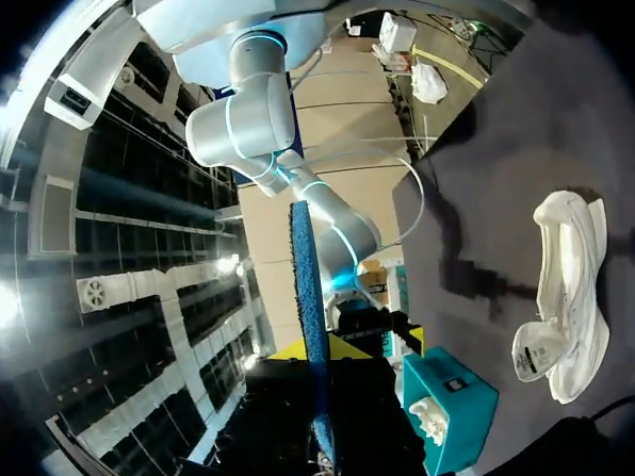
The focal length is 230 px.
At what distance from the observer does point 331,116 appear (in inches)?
86.16

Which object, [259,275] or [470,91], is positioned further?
[259,275]

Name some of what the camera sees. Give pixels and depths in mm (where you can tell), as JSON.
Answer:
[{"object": "shoe", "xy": [568, 297]}, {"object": "insole", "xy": [310, 309], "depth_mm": 82}]

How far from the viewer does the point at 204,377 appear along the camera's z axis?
4742mm

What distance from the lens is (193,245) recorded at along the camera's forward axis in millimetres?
6258

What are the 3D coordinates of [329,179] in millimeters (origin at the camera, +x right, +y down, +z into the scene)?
(119, -581, 2179)

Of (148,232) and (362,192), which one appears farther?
(148,232)

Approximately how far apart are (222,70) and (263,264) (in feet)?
6.552

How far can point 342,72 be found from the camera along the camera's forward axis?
211.1 centimetres

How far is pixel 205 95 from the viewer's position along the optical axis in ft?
21.486

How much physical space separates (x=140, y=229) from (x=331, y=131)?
196.81 inches

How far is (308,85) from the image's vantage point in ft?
7.067

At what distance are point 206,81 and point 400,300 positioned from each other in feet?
6.115

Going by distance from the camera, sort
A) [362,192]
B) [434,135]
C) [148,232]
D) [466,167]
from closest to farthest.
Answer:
1. [466,167]
2. [434,135]
3. [362,192]
4. [148,232]

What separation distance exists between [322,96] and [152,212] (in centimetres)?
509.8

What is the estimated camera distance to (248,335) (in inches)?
299.18

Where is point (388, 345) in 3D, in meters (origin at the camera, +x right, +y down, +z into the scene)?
(0.535, 0.809, 1.504)

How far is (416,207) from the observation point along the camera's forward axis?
0.770 m
